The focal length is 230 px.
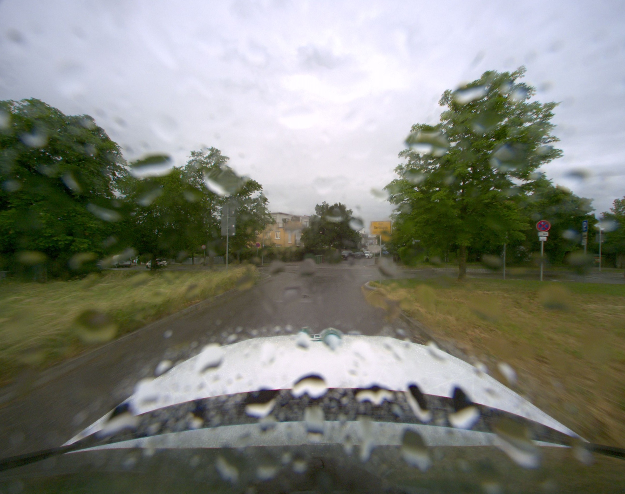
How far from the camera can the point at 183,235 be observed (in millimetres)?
22600

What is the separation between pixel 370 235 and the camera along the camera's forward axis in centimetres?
1096

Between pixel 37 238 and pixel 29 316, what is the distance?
14.2 meters

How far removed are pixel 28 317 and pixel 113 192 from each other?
53.4 feet

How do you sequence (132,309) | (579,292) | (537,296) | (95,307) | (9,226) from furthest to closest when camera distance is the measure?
1. (9,226)
2. (579,292)
3. (537,296)
4. (132,309)
5. (95,307)

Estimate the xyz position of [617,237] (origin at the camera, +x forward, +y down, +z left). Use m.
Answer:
(22.43, -0.75, -28.87)

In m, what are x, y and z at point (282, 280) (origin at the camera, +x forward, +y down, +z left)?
(13.04, 1.91, 1.89)

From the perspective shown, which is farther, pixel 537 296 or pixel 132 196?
pixel 132 196

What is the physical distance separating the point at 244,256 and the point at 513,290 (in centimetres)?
3383

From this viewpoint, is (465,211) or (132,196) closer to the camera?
(465,211)

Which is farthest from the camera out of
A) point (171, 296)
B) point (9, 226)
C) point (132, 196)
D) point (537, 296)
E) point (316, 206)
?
point (316, 206)

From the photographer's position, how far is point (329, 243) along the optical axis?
3338 centimetres

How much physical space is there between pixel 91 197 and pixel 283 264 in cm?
1823

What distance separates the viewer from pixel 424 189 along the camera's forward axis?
11701 mm

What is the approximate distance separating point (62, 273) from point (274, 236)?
29.0 m

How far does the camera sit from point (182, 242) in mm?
20891

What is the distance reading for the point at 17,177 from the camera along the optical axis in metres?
12.3

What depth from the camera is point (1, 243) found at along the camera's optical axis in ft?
36.7

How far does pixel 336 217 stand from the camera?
35.8 metres

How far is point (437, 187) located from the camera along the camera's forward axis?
36.6 ft

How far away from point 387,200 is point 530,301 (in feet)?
24.1

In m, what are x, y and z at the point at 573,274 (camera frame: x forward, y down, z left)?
(17.68, 2.13, -19.40)

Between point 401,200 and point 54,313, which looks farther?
point 401,200
